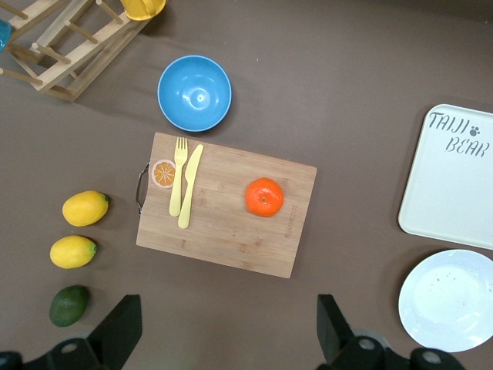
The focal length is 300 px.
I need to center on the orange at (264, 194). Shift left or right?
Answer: I'd say right.
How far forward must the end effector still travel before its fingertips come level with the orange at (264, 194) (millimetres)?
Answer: That'd be 384 millimetres.
